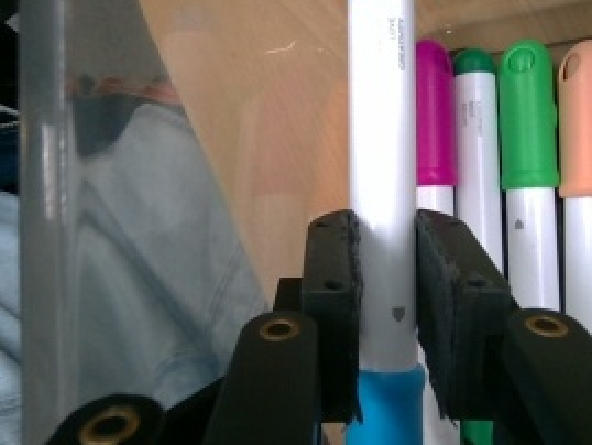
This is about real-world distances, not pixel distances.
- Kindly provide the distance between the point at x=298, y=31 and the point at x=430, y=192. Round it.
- 4 in
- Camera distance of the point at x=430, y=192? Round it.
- 6 in
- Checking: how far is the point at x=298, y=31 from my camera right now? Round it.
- 8 in
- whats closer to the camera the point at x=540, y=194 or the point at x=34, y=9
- The point at x=34, y=9
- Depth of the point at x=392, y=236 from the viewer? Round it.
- 4 in
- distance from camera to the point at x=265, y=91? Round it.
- 8 in
